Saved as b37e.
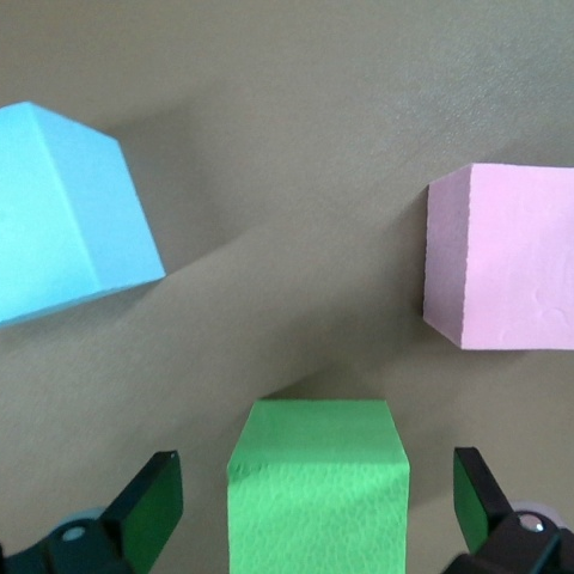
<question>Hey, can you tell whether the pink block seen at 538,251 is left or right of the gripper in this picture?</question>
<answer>right</answer>
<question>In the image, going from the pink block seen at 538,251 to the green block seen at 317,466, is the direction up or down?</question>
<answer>down</answer>
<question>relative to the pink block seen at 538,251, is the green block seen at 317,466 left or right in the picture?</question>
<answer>left</answer>
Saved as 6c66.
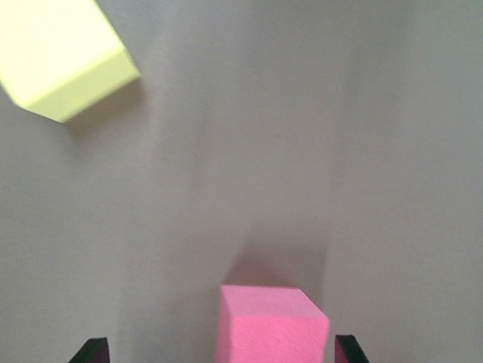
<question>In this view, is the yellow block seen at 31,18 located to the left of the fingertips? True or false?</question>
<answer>True</answer>
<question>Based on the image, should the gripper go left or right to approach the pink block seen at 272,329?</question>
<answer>right</answer>
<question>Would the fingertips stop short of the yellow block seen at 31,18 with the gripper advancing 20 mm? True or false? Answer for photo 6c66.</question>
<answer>True</answer>
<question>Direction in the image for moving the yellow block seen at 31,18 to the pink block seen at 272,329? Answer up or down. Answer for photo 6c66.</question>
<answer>down</answer>
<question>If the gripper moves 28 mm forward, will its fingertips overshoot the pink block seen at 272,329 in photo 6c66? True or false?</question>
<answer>False</answer>
